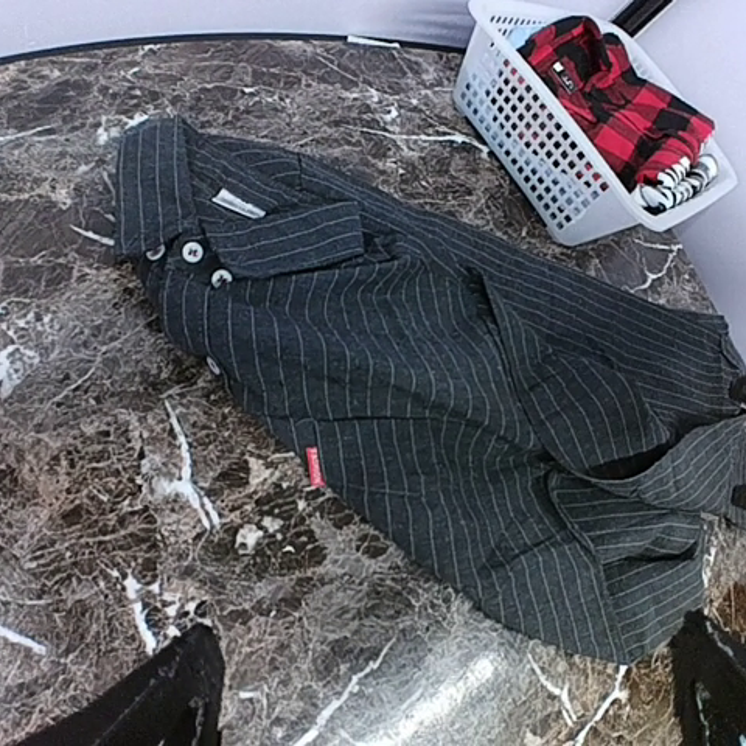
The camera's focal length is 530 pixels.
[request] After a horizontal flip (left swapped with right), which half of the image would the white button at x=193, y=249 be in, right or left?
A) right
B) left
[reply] A)
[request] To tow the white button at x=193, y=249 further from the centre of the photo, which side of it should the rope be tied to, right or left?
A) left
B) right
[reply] A)
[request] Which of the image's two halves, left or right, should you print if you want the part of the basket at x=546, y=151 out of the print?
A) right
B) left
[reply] B)
